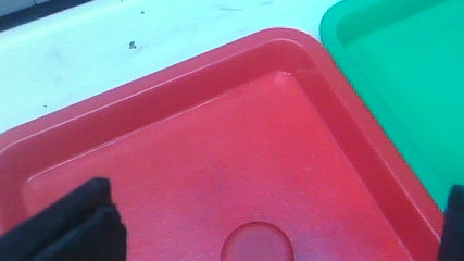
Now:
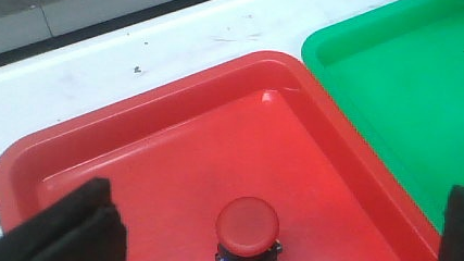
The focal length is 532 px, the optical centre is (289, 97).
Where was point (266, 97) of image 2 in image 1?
[278, 80]
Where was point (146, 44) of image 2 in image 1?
[142, 13]
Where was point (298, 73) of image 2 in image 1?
[314, 54]
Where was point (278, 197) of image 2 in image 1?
[291, 201]
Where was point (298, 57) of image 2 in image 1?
[315, 35]
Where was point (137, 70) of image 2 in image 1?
[132, 45]
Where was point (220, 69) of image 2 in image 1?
[225, 49]
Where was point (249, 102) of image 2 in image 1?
[259, 86]
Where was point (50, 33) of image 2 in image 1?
[33, 0]
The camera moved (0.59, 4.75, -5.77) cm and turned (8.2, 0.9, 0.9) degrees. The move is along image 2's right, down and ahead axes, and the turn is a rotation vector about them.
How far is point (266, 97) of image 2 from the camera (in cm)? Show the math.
Same point in image 1: (278, 80)
Lens distortion: small
Without the rotation = (278, 80) rotated by (-8.2, -0.9, -0.9) degrees = (270, 157)
Shift in y = 157 - 97 = 60 px
Pixels from centre = 157 - 97 = 60 px
Depth = (focal length * move down - pixels from centre * move ahead) / shift = (532 * 4.75 - 60 * (-5.77)) / 60 = (2527 - (-346.2)) / 60 = 2873.2 / 60 = 47.9 cm
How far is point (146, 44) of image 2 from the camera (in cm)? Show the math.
Same point in image 1: (142, 13)
Lens distortion: small
Without the rotation = (142, 13) rotated by (-8.2, -0.9, -0.9) degrees = (134, 92)
Shift in y = 92 - 44 = 48 px
Pixels from centre = 92 - 97 = -5 px
Depth = (focal length * move down - pixels from centre * move ahead) / shift = (532 * 4.75 - (-5) * (-5.77)) / 48 = (2527 - 28.85) / 48 = 2498.15 / 48 = 52.0 cm
